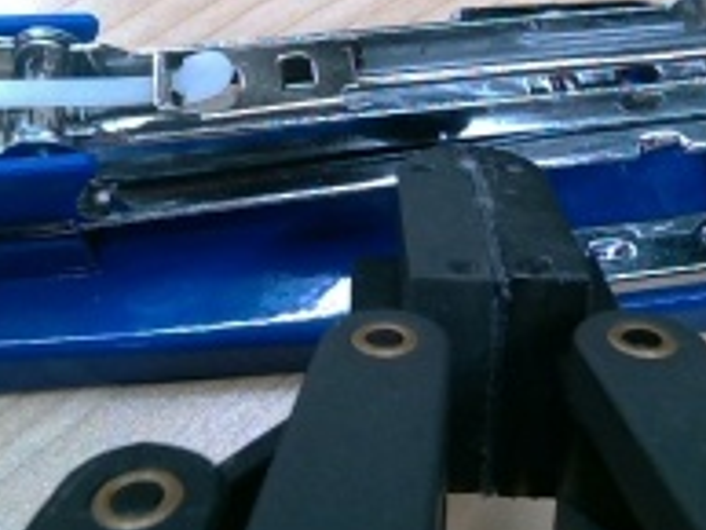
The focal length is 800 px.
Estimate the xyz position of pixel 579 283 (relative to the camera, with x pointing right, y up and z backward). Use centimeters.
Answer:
(2.2, -0.2, -7.5)

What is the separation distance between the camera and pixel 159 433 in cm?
10.9

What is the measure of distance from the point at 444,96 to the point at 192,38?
0.211 ft

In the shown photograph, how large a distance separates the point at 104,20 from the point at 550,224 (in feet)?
0.335

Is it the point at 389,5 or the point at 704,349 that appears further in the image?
the point at 389,5

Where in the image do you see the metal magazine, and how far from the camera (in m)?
(470, 78), 0.105 m

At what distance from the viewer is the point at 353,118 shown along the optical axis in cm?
9.9

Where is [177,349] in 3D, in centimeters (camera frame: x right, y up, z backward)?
(-2.3, -1.1, -10.6)

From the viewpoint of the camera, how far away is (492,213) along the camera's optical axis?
8.3cm

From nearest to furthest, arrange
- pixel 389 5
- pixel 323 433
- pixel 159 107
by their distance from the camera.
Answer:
pixel 323 433 → pixel 159 107 → pixel 389 5

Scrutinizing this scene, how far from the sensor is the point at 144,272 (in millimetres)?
108

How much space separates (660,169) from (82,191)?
0.083 m

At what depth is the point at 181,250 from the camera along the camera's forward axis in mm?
110

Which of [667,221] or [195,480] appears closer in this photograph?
[195,480]

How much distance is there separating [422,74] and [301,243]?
0.094ft

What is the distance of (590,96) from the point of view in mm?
108

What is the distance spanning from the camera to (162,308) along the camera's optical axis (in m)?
0.106

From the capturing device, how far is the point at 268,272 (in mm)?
110
